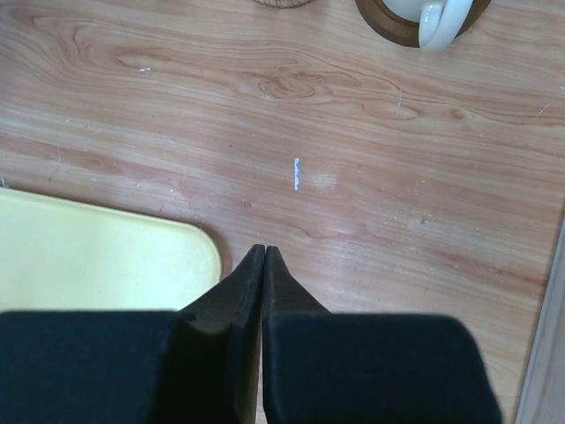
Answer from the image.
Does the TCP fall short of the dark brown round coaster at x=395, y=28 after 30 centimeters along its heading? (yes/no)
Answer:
No.
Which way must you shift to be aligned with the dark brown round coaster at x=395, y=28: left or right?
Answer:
right
